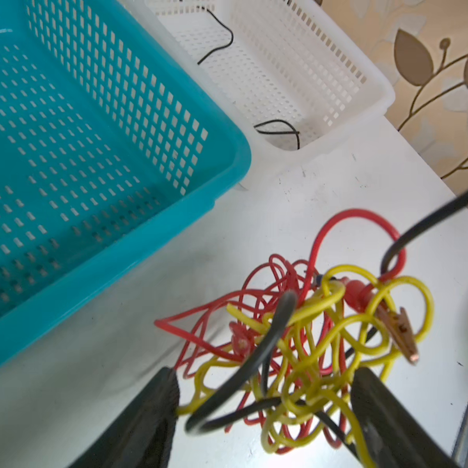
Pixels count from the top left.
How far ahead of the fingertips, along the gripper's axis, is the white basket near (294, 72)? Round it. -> 41cm.
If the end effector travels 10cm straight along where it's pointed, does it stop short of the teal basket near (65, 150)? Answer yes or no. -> Yes.
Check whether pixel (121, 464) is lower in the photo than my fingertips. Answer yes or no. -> Yes.
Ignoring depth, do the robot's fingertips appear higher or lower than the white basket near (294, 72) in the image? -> Lower.
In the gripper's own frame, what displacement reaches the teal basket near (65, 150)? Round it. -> Left by 20cm, then up by 4cm, then forward by 21cm.
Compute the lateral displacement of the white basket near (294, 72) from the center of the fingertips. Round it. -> Right by 5cm.
